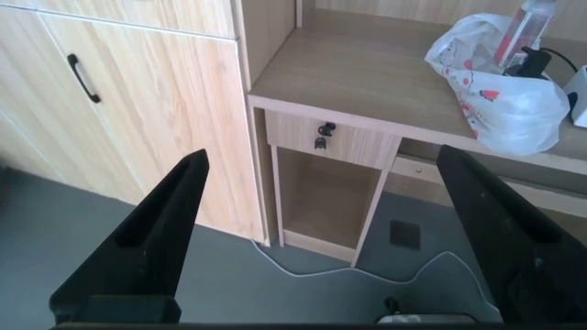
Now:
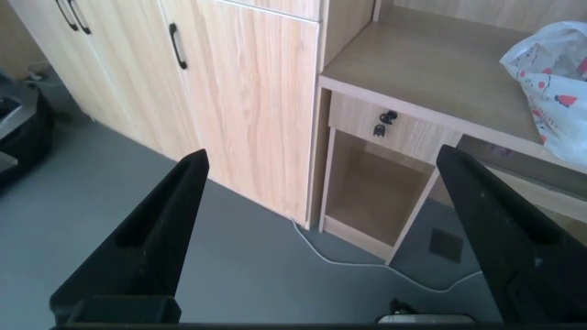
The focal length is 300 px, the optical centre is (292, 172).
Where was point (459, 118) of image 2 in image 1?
[396, 122]
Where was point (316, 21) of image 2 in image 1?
[233, 39]
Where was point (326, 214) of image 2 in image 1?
[285, 228]
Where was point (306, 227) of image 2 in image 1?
[267, 244]
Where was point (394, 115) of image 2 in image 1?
[333, 127]
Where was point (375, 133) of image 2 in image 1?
[317, 146]
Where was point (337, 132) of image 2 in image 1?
[278, 149]
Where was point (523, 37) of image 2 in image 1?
[441, 31]
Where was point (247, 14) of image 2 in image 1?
[155, 37]
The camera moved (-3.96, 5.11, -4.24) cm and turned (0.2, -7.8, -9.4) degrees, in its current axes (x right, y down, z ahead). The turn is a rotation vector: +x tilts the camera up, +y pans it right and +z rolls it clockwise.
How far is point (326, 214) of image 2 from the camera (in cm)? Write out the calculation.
In image 1: (285, 228)
Lens distortion: small
Without the rotation = (285, 228) rotated by (-0.2, 7.8, 9.4) degrees = (317, 231)
Shift in y = 231 − 214 = 17 px
Pixels from centre = 231 − 172 = 59 px
Depth = (focal length × move down − pixels from centre × move ahead) / shift = (300 × 5.11 − 59 × (-4.24)) / 17 = (1533 − (-250.16)) / 17 = 1783.16 / 17 = 104.9 cm
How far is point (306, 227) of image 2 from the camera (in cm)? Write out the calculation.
In image 1: (267, 244)
Lens distortion: small
Without the rotation = (267, 244) rotated by (-0.2, 7.8, 9.4) degrees = (296, 243)
Shift in y = 243 − 227 = 16 px
Pixels from centre = 243 − 172 = 71 px
Depth = (focal length × move down − pixels from centre × move ahead) / shift = (300 × 5.11 − 71 × (-4.24)) / 16 = (1533 − (-301.04)) / 16 = 1834.04 / 16 = 114.6 cm
